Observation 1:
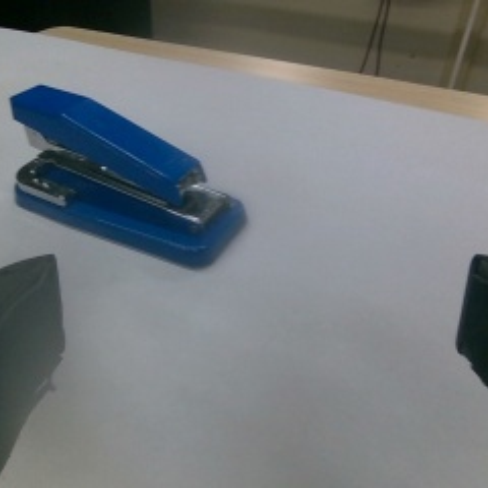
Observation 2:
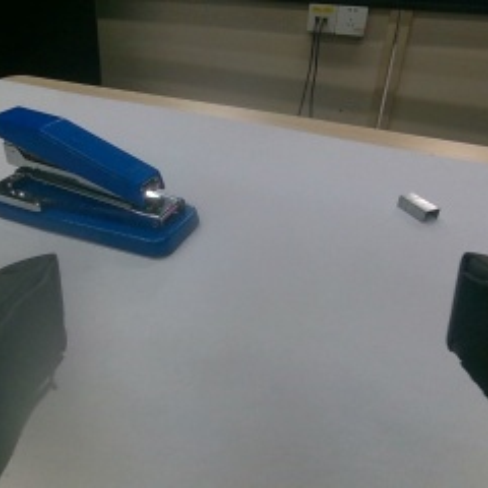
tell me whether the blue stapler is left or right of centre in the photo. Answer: Left
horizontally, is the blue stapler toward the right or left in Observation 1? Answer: Left
